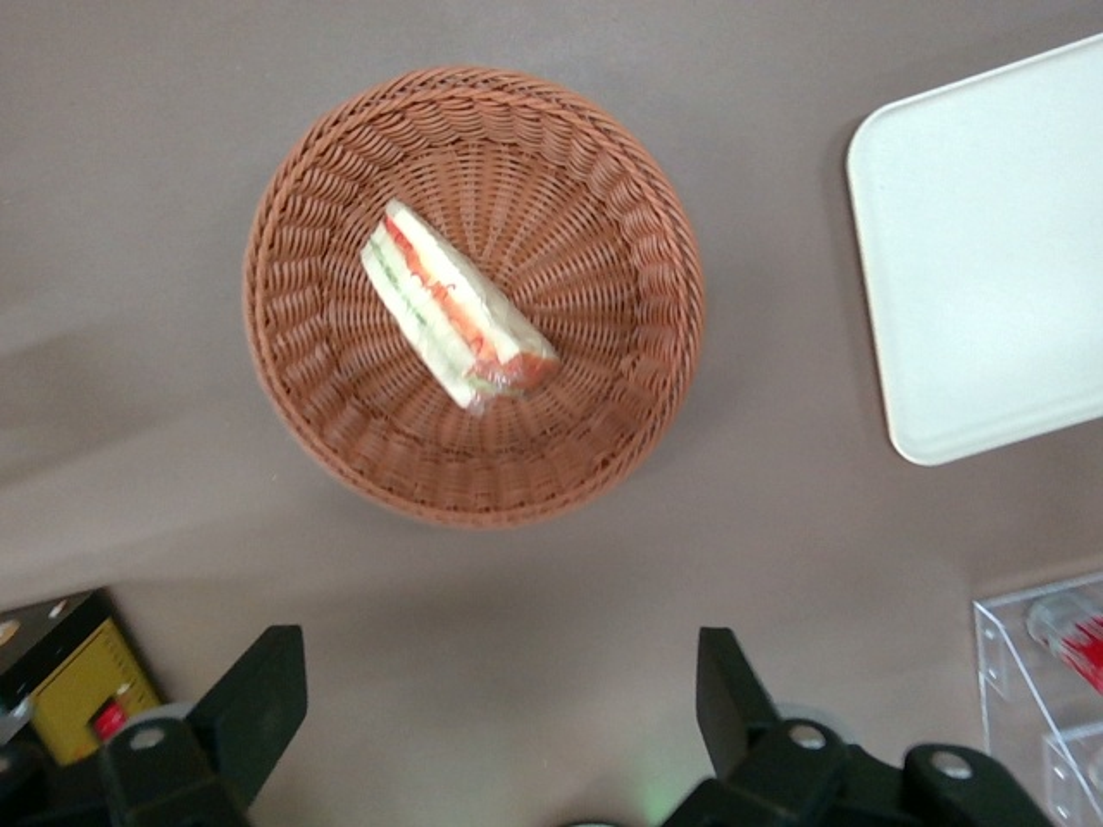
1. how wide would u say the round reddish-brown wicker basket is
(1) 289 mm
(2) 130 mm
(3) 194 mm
1
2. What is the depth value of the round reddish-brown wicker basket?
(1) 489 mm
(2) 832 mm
1
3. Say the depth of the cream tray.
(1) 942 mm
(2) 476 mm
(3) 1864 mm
2
